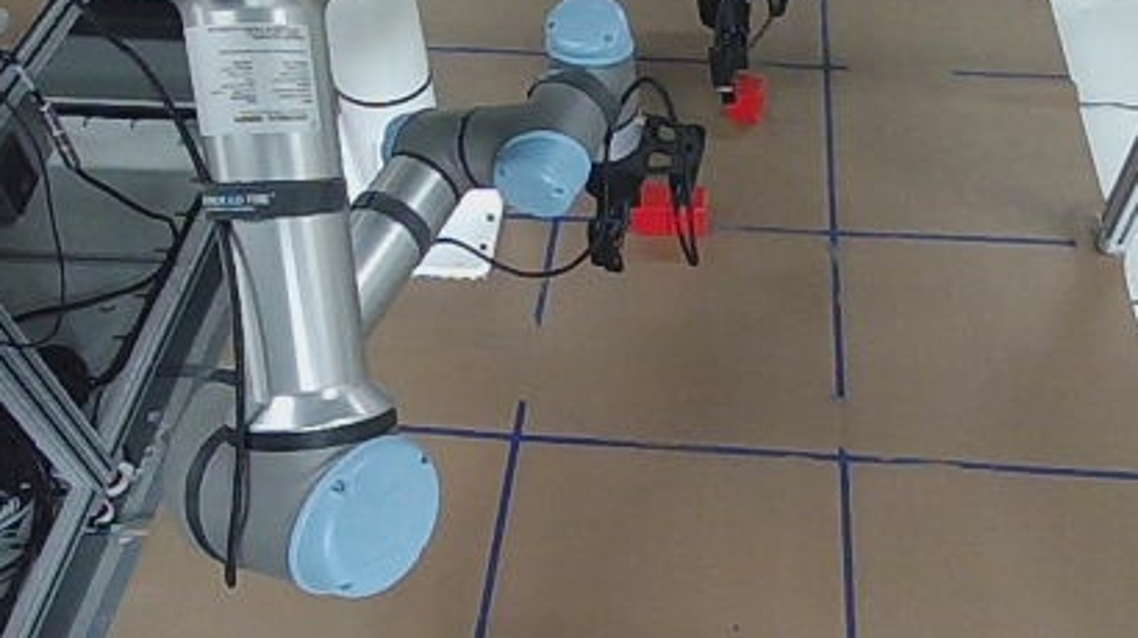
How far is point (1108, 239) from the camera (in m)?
1.424
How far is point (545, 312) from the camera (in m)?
1.377
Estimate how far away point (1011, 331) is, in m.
1.352
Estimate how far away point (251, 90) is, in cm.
61.9
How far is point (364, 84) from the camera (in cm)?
125.2
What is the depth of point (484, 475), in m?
1.220
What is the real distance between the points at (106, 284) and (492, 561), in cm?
177.5
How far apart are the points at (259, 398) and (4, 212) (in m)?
2.348
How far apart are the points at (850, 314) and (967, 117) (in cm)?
49.1
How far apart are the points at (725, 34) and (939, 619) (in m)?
0.892
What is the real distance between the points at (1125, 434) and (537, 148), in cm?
81.3
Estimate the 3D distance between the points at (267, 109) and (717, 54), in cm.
97.9
